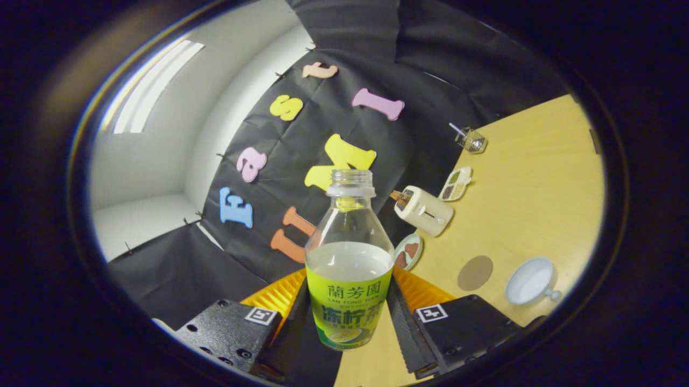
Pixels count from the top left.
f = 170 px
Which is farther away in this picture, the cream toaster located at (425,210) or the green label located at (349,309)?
cream toaster
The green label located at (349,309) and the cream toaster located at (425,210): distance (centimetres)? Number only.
50.0
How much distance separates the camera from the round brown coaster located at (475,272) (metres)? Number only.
0.287
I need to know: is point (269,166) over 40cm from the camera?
Yes.
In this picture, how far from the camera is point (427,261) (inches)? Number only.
20.7
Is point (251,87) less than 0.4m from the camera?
No.
